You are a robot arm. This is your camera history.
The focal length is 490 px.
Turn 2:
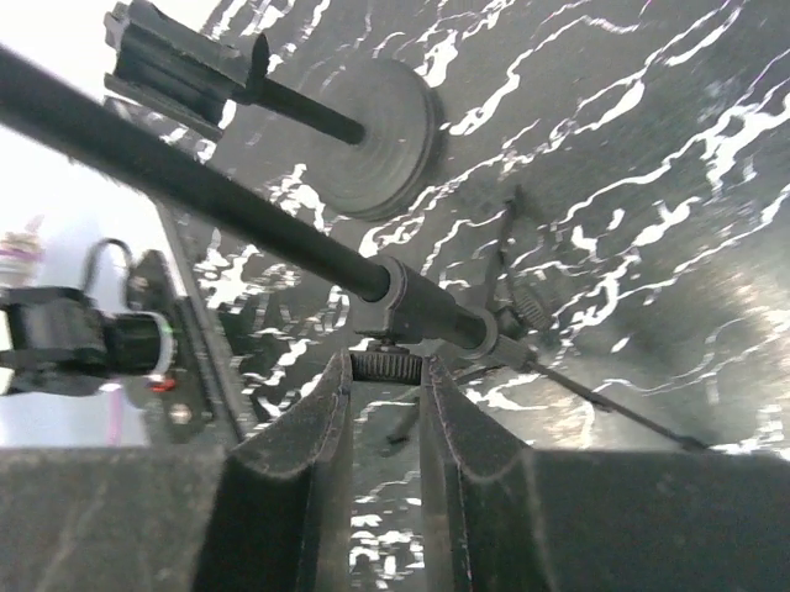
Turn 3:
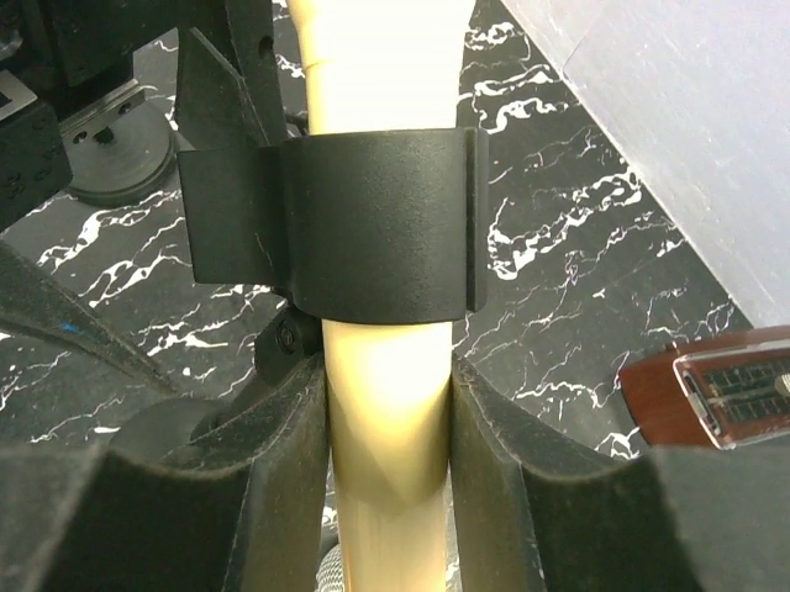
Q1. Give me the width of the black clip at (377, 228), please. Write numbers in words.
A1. thirty-nine millimetres

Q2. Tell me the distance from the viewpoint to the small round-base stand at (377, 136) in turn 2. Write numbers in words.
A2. three hundred thirty-four millimetres

